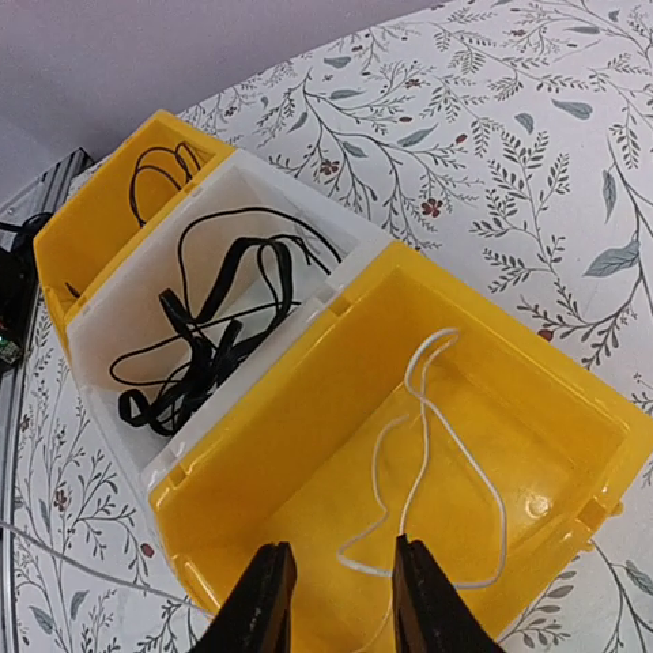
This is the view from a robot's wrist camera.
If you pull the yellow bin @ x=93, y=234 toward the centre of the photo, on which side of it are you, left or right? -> Right.
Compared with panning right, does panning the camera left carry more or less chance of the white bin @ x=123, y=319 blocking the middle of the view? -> More.
